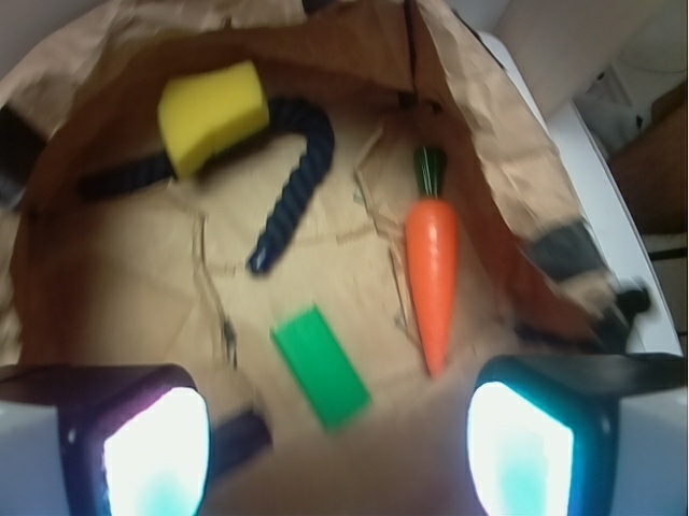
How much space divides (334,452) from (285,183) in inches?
6.12

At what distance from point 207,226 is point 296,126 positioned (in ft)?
0.27

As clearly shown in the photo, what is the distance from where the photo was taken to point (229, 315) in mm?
203

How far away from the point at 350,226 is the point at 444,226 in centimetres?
5.5

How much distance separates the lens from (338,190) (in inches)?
8.70

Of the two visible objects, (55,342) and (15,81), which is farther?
(55,342)

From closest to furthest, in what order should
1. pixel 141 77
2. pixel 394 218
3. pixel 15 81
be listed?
1. pixel 15 81
2. pixel 141 77
3. pixel 394 218

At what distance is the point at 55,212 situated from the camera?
203 mm

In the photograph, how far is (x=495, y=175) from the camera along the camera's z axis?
5.15 inches

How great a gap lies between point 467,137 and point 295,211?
106 millimetres

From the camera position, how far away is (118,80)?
162mm

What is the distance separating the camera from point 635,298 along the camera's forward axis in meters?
0.10

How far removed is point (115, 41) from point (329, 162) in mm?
124

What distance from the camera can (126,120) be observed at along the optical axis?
7.72 inches

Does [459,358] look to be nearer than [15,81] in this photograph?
No

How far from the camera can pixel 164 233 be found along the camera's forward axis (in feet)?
0.69

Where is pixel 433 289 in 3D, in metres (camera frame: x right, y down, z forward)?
(0.059, 0.015, 0.196)

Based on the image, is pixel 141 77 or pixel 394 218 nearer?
pixel 141 77

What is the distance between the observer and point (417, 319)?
201 millimetres

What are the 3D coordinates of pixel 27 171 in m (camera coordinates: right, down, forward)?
(-0.115, -0.035, 0.126)

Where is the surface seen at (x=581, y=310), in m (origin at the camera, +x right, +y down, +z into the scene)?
(0.082, 0.015, 0.109)

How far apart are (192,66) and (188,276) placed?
0.11m

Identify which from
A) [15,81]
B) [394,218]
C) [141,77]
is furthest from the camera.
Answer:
[394,218]
